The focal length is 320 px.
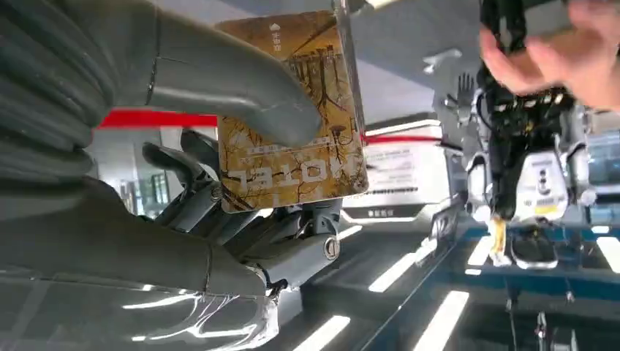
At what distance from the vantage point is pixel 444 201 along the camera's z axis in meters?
7.272

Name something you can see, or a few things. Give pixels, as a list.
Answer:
- card [296,170]

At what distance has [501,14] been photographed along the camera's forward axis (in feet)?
6.088
